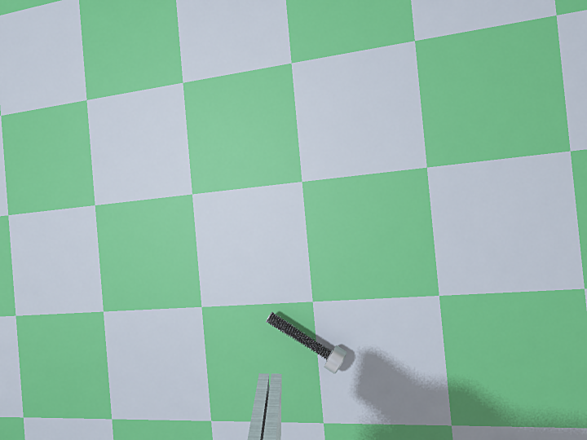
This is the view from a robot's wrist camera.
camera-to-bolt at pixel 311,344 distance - 19.6 cm.
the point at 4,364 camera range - 24.6 cm.
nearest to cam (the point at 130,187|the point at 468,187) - The point at 468,187.
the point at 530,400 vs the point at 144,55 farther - The point at 144,55.
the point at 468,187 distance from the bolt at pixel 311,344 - 9.9 cm.
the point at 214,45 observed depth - 21.6 cm.
